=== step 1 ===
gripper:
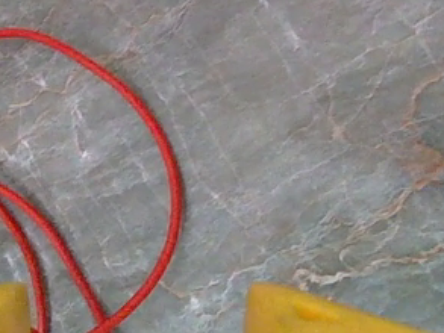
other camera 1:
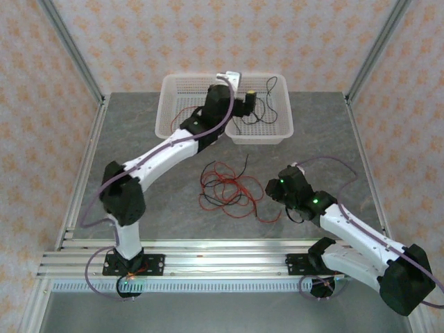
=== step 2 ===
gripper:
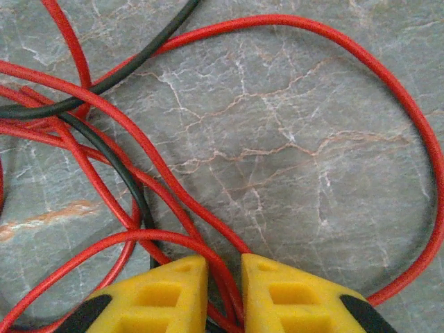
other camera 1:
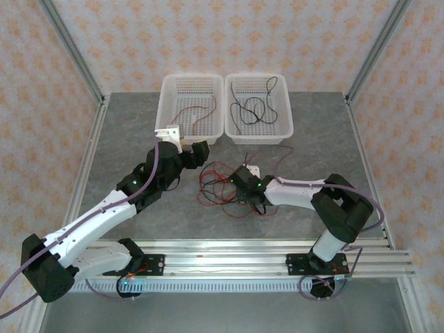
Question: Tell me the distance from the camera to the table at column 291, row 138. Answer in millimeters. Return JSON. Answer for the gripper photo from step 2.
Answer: {"estimate_mm": 92}

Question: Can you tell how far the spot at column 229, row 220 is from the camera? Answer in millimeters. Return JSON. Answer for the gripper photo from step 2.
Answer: {"estimate_mm": 94}

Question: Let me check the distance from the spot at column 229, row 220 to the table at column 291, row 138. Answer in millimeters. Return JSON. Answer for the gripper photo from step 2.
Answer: {"estimate_mm": 35}

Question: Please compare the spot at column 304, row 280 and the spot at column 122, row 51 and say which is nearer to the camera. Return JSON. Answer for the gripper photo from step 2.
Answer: {"estimate": "spot at column 304, row 280"}

